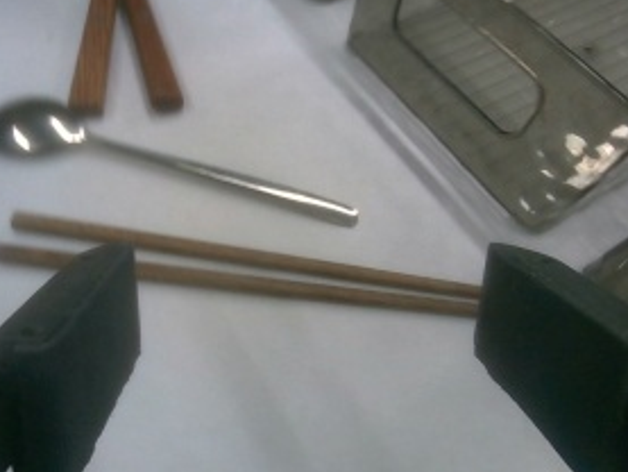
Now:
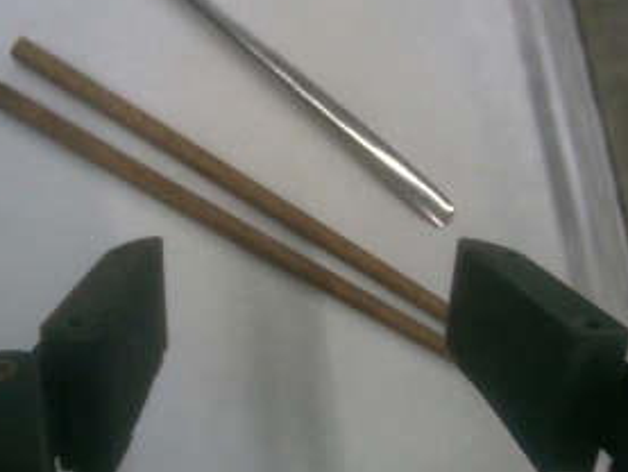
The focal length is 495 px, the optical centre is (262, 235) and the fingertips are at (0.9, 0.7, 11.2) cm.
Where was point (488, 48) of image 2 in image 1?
[331, 110]
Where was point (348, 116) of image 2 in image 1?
[256, 180]
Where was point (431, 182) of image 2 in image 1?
[333, 200]
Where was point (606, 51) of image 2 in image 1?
[405, 84]
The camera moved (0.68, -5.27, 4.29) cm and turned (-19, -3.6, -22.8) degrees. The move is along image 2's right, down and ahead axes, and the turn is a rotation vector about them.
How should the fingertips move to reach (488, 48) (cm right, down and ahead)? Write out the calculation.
Match in image 1: (331, 110)
Lens distortion: small
With the camera's turn undone = (331, 110) rotated by (19, 3.6, 22.8) degrees = (461, -35)
Parallax in y = -35 - 48 = -83 px
Pixels from centre = -35 - 235 = -270 px
Depth = (focal length * move down - pixels from centre * move ahead) / parallax = (495 * (-5.27) - (-270) * 4.29) / (-83) = (-2608.65 - (-1158.3)) / (-83) = -1450.35 / (-83) = 17.5 cm
Right of the camera = (x - centre x) * depth / focal length = (488 - 262) * 17.5 / 495 = 8.0 cm
Down from the camera = (y - centre y) * depth / focal length = (48 - 235) * 17.5 / 495 = -6.6 cm
From the fingertips = (right, down, depth) - fingertips = (8.0, -6.6, 17.5) - (0.9, 0.7, 11.2) = (7.1, -7.3, 6.3) cm
Would the fingertips close on that exact spot? no
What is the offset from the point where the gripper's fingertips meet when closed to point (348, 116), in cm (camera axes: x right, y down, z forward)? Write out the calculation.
Match in image 1: (256, 180)
Lens distortion: small
With the camera's turn undone = (256, 180) rotated by (19, 3.6, 22.8) degrees = (346, 14)
Parallax in y = 14 - 116 = -102 px
Pixels from centre = 14 - 235 = -221 px
Depth = (focal length * move down - pixels from centre * move ahead) / parallax = (495 * (-5.27) - (-221) * 4.29) / (-102) = (-2608.65 - (-948.09)) / (-102) = -1660.56 / (-102) = 16.3 cm
Right of the camera = (x - centre x) * depth / focal length = (348 - 262) * 16.3 / 495 = 2.8 cm
Down from the camera = (y - centre y) * depth / focal length = (116 - 235) * 16.3 / 495 = -3.9 cm
From the fingertips = (right, down, depth) - fingertips = (2.8, -3.9, 16.3) - (0.9, 0.7, 11.2) = (1.9, -4.6, 5.1) cm
Would the fingertips close on that exact spot? no
